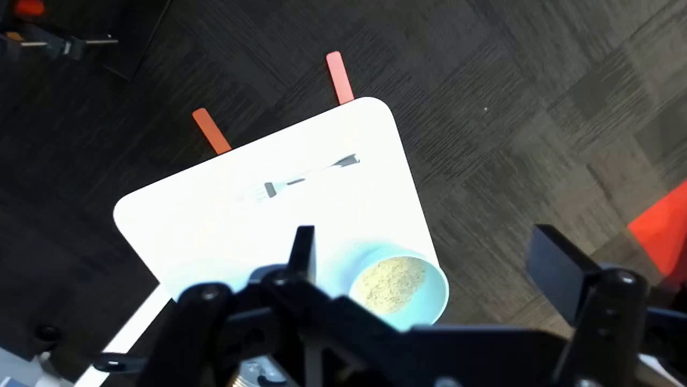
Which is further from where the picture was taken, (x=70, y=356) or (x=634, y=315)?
(x=70, y=356)

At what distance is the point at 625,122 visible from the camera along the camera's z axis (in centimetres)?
136.9

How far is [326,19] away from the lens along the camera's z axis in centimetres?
109.9

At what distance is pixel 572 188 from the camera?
1.444 m

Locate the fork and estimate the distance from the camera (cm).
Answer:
[270,190], 56.3 cm

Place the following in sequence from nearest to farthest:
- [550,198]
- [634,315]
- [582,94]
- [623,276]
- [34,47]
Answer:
[634,315] < [623,276] < [34,47] < [582,94] < [550,198]

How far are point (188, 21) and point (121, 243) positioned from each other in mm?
710

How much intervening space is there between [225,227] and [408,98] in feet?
2.688

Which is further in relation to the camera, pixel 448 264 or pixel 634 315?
pixel 448 264

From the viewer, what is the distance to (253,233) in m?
0.584

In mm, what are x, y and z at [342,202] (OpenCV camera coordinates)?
(-7, 12, 589)

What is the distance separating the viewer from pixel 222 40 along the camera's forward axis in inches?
42.45

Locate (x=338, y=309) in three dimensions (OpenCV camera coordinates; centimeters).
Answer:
(-0.2, 2.7, 9.4)

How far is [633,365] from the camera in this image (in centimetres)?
7.5

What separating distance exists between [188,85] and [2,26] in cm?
42.3

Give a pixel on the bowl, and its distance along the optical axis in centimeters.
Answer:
(394,288), 65.8 centimeters

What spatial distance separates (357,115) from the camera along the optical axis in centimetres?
54.6

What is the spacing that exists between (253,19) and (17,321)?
1242mm

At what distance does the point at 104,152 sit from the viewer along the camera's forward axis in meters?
1.138
